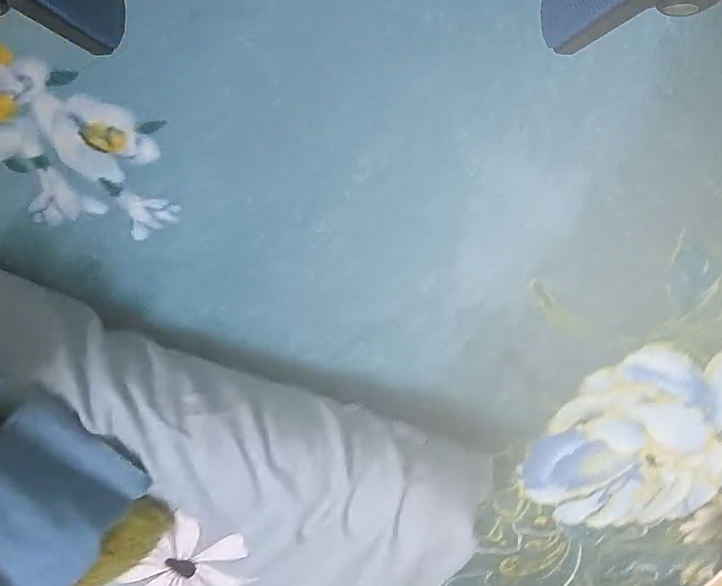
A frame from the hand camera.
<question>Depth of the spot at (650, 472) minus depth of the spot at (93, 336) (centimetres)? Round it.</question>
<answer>10</answer>
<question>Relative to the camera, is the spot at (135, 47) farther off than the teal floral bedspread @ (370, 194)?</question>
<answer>no</answer>
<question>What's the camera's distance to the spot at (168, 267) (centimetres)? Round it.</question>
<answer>36</answer>
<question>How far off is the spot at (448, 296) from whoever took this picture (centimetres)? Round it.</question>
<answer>36</answer>
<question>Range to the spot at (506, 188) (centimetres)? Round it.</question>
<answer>32</answer>
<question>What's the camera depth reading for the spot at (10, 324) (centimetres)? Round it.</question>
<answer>33</answer>
